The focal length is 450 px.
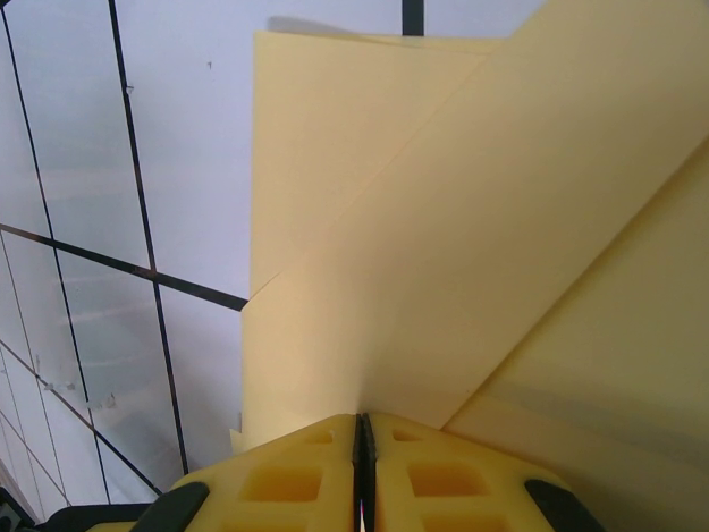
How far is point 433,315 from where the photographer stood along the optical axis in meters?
0.076

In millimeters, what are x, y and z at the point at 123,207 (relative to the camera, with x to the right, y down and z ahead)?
(-77, -20, 149)

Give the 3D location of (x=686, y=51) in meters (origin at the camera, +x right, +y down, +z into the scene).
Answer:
(0.036, -0.023, 0.048)

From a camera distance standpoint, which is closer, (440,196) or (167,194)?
(440,196)

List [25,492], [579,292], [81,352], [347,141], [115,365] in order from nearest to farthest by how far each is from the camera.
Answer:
[579,292]
[347,141]
[115,365]
[81,352]
[25,492]

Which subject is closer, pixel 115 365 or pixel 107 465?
pixel 115 365

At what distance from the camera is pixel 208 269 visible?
121mm

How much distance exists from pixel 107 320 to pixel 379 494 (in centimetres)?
16.2

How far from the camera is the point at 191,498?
0.059m

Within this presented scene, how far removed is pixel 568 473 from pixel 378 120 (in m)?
0.063

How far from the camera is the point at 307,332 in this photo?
0.327 ft

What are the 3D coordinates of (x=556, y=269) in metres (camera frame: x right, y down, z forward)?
(0.028, 0.000, 0.061)

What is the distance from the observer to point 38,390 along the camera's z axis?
30.6cm

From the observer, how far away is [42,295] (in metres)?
0.242

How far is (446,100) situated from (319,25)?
2.9 cm

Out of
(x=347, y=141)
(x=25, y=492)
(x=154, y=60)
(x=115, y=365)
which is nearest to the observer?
(x=347, y=141)

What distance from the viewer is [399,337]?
0.083m

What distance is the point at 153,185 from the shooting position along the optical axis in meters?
0.131

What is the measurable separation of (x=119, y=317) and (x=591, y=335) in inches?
6.59

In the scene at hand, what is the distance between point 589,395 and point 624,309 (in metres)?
0.014

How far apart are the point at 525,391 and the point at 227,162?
0.263ft

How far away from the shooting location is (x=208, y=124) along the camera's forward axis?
0.107 metres

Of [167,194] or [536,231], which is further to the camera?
[167,194]
